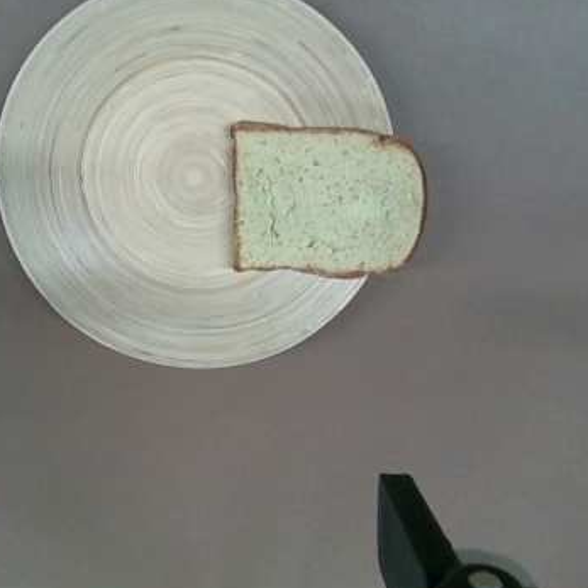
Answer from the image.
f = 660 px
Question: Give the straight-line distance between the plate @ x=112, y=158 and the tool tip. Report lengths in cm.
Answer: Around 38.5 cm to the plate @ x=112, y=158.

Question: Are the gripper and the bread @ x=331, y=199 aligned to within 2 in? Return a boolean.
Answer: False

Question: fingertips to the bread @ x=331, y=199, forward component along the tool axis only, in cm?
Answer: 32.4 cm more.

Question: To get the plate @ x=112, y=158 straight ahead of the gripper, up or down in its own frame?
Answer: Go up.

